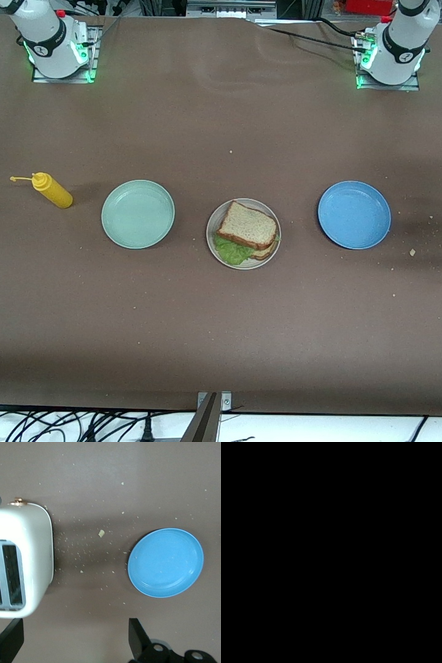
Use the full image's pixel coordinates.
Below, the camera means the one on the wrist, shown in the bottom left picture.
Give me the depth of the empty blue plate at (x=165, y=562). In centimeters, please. ~48.6 cm.
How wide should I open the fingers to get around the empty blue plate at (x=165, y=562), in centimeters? ~19.8 cm.
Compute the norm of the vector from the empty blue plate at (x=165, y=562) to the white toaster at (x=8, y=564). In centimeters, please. ~39.4 cm.
